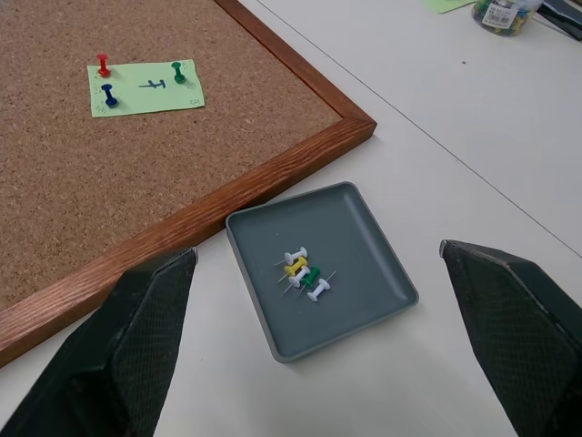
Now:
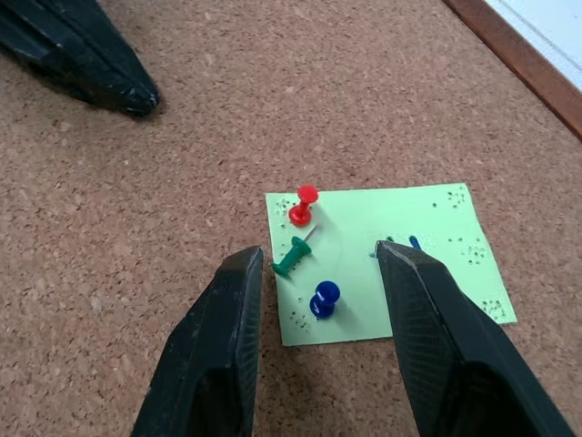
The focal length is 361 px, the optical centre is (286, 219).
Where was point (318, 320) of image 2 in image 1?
[110, 108]
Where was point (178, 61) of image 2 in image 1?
[42, 15]
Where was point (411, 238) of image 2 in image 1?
[161, 80]
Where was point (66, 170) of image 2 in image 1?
out of view
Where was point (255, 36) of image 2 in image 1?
[88, 4]
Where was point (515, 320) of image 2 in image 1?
[206, 105]
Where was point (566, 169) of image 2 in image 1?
[249, 54]
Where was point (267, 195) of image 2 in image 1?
[88, 66]
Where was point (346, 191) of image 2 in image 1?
[130, 64]
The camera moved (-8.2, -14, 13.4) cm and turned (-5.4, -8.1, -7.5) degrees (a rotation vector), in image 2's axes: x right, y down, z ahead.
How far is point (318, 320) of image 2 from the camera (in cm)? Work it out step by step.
In image 1: (110, 108)
Lens distortion: small
Without the rotation = (110, 108) rotated by (5.4, 8.1, 7.5) degrees = (182, 58)
Disparity in y = 58 - 320 = -262 px
Pixels from centre = 58 - 219 = -161 px
Depth = (focal length * move down - pixels from centre * move ahead) / disparity = (361 * (-14) - (-161) * 13.4) / (-262) = (-5054 - (-2157.4)) / (-262) = -2896.6 / (-262) = 11.1 cm
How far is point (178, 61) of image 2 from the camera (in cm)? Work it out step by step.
In image 1: (42, 15)
Lens distortion: small
Without the rotation = (42, 15) rotated by (5.4, 8.1, 7.5) degrees = (127, -41)
Disparity in y = -41 - 61 = -102 px
Pixels from centre = -41 - 219 = -260 px
Depth = (focal length * move down - pixels from centre * move ahead) / disparity = (361 * (-14) - (-260) * 13.4) / (-102) = (-5054 - (-3484)) / (-102) = -1570 / (-102) = 15.4 cm
